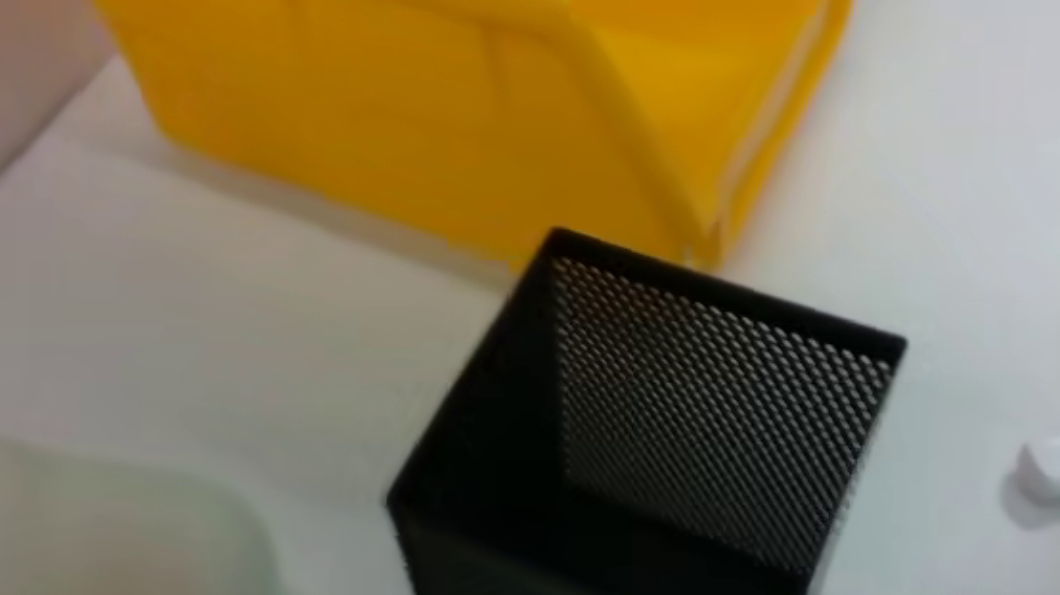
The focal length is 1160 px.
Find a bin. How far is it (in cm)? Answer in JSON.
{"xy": [469, 66], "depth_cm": 29.1}
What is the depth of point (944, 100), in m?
0.379
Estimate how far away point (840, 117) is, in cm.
38.1
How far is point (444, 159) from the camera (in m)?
0.334
